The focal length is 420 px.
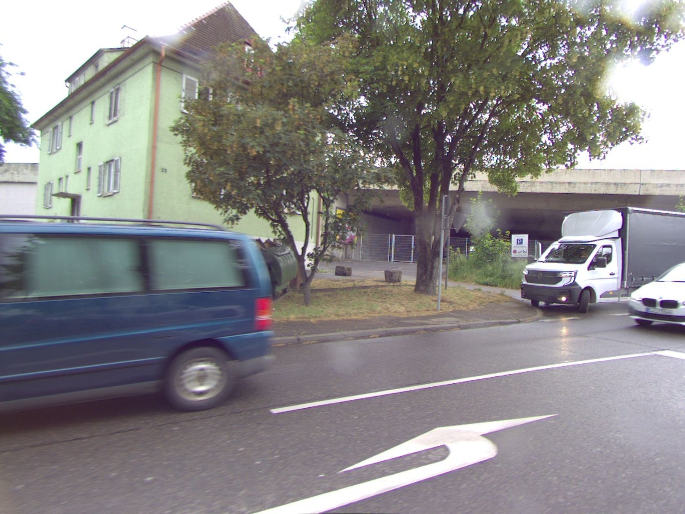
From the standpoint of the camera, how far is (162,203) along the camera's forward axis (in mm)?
15385

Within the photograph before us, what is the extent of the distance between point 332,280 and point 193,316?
10.4m

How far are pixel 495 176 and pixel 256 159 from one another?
12.3 metres

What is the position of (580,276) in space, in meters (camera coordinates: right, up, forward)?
(7.27, -0.59, 12.70)

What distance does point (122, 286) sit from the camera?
13.2 feet

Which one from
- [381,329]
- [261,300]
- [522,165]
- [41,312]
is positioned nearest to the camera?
[41,312]

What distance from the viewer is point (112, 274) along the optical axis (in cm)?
400

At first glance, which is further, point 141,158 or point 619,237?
point 141,158

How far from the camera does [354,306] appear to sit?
11.0 m

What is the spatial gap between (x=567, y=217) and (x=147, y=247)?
566 inches

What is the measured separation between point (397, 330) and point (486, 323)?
2.50 meters

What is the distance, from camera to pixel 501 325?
31.5 feet

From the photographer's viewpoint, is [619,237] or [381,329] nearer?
[381,329]

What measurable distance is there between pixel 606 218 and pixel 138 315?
14.1m

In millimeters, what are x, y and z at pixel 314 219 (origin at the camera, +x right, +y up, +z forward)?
(-1362, 1785, 20823)

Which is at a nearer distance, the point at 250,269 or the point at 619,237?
the point at 250,269

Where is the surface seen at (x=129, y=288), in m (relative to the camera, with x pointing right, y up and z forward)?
(-2.01, -0.28, 4.04)

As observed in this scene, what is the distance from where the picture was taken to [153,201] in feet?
49.7

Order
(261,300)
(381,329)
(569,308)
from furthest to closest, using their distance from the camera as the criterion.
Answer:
(569,308) → (381,329) → (261,300)

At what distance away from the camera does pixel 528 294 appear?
13.4 m

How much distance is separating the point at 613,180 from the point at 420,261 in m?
24.4

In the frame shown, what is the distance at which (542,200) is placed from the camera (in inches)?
1322

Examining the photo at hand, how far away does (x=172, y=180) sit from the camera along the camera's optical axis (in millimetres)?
15612
